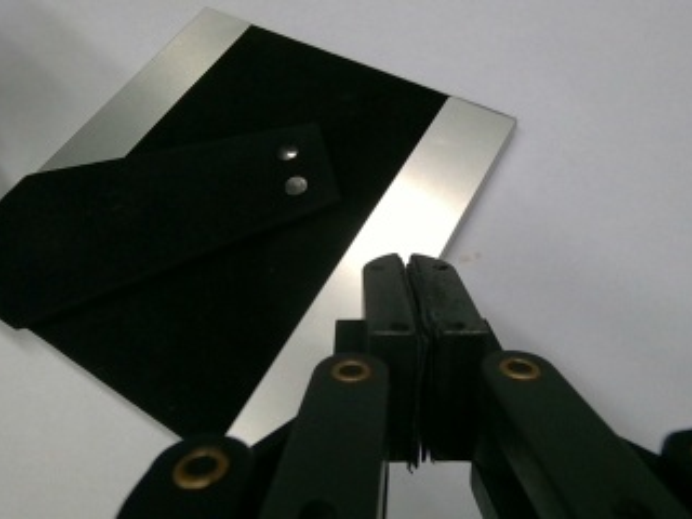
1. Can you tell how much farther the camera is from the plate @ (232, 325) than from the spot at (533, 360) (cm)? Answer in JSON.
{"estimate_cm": 8.7}
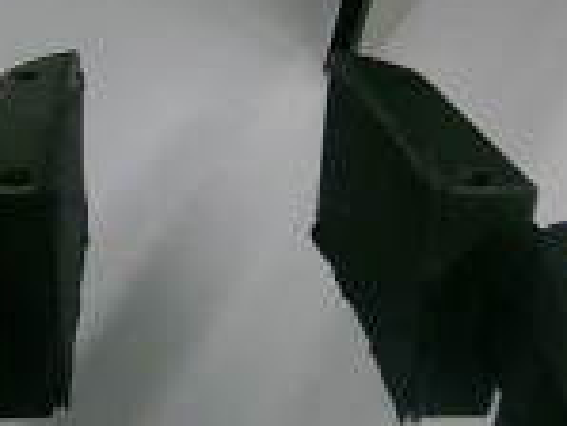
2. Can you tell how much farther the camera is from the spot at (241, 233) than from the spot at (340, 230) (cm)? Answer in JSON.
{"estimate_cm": 3.9}
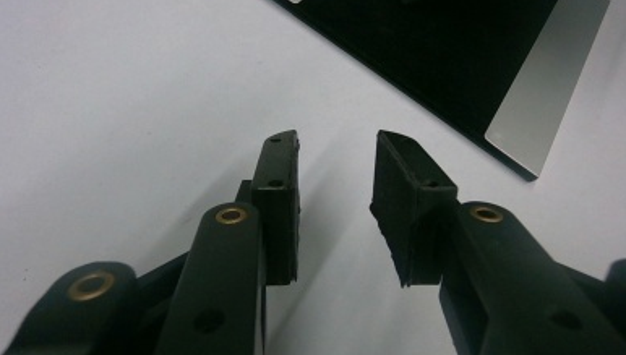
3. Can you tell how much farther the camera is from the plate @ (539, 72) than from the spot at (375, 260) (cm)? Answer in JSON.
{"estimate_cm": 6.2}
